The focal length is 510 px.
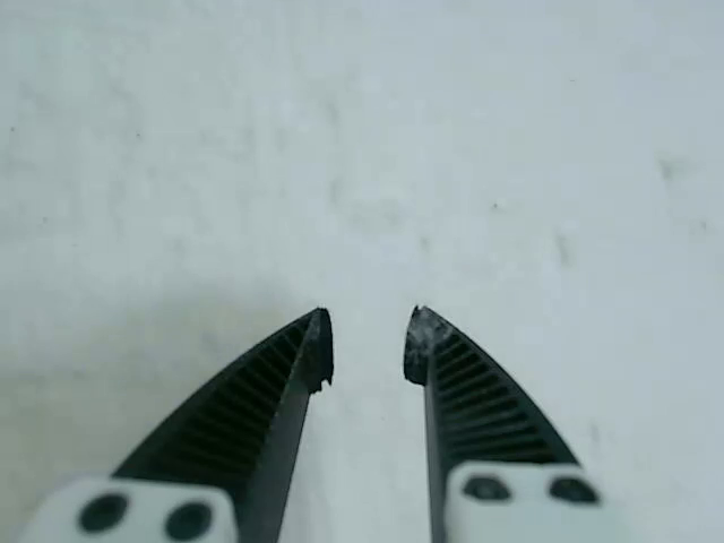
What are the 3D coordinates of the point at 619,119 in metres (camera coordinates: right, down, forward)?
(0.107, -0.066, 0.223)

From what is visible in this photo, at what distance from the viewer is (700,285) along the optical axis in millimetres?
228

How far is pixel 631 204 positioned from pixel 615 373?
72mm

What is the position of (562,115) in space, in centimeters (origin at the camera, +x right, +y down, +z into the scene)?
(8.0, -6.5, 21.4)

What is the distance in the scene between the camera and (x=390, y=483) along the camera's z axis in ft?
0.57

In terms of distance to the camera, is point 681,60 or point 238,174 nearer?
point 238,174

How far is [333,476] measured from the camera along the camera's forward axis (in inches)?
6.61

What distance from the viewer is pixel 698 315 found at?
0.737 ft

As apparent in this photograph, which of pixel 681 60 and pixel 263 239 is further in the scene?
pixel 681 60

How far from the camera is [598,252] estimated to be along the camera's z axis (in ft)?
0.70

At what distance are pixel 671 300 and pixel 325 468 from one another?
6.47 inches

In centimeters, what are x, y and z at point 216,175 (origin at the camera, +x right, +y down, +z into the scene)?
(-5.3, -3.3, 17.4)

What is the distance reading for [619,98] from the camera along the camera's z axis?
8.85 inches

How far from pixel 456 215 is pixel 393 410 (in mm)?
76

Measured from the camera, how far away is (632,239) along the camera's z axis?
219 millimetres

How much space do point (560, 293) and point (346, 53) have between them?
0.12m

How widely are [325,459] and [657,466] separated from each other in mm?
135

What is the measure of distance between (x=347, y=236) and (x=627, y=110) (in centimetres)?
14.1

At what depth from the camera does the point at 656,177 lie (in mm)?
224

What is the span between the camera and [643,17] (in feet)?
0.78
